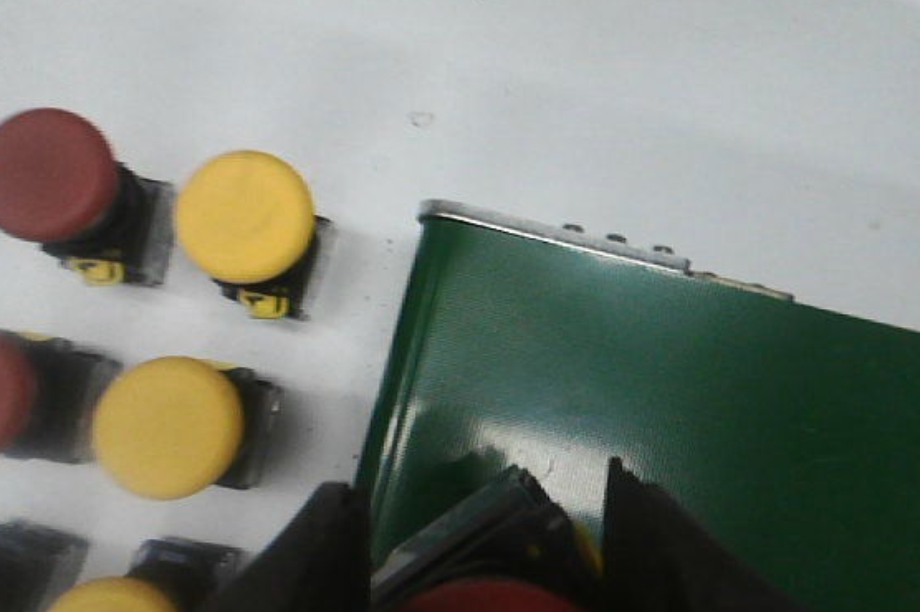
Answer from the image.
Q1. If the photo were cut along a vertical line running between the red button at (47, 174) and the yellow button at (245, 207), which piece would hold the yellow button at (245, 207), the left or right one?
A. left
B. right
A1. B

Q2. If the photo were cut along a vertical line running between the yellow button at (245, 207) and the red button at (47, 174), which piece would hold the yellow button at (245, 207), the right or left one?
A. left
B. right
A2. B

